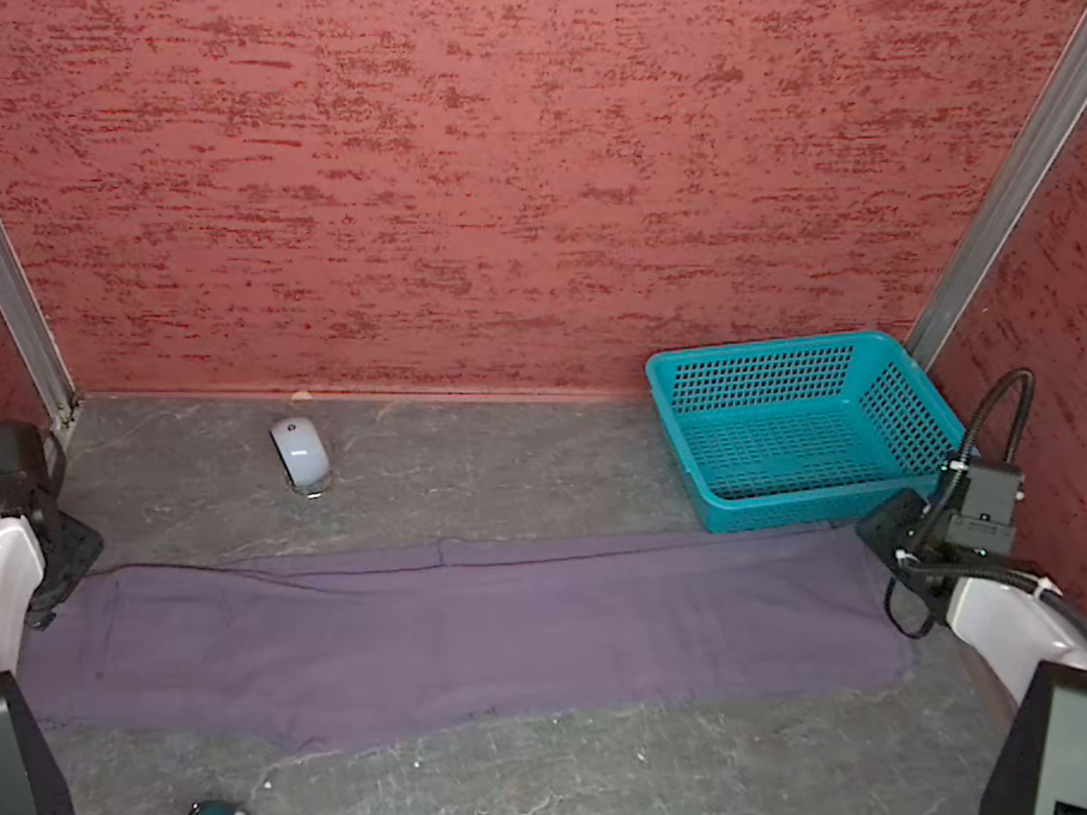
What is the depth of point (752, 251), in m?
1.083
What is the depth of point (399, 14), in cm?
85.4
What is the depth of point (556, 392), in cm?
126.8
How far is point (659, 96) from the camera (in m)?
0.923
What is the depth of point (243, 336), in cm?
119.7
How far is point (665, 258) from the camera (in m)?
1.084
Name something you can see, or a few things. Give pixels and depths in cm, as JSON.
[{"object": "white computer mouse", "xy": [296, 439], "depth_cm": 108.0}]
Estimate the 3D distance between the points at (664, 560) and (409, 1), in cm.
68.2
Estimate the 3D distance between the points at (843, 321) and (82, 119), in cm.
98.0
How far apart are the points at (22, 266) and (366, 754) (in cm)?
74.7
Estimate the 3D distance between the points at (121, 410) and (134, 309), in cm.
15.6
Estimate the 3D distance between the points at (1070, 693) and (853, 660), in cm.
50.8
